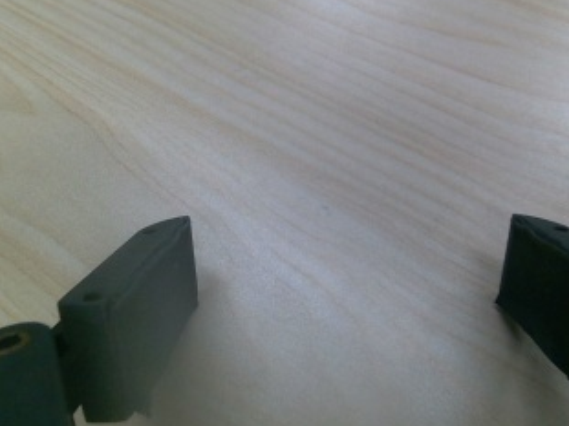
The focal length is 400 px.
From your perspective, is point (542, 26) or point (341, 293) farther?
point (542, 26)

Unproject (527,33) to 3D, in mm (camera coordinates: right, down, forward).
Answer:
(93, -69, 145)

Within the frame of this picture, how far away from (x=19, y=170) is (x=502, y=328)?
0.478 ft

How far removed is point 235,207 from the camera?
116 mm

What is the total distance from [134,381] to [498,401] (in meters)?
0.078

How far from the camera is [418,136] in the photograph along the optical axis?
124 millimetres

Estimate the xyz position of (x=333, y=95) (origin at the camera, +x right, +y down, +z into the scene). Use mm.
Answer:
(17, -40, 135)

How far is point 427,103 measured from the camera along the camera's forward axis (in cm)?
13.1

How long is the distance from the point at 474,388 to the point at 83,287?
8.4 cm

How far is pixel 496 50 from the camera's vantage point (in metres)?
0.142

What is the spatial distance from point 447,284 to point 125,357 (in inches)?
3.03

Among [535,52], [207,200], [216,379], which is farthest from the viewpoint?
[535,52]

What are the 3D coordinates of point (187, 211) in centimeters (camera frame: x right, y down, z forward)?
(-2.8, -0.1, 11.6)

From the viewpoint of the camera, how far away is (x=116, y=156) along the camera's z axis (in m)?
0.128

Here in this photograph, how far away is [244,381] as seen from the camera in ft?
0.307

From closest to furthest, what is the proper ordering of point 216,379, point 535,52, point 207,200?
point 216,379, point 207,200, point 535,52

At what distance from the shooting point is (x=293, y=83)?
5.49 inches

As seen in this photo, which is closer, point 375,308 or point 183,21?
point 375,308

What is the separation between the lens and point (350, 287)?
0.102 m

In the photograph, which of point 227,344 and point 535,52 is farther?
point 535,52

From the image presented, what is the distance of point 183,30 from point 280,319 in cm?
11.9

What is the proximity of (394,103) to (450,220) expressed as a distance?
0.046 meters

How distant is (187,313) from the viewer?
99 mm
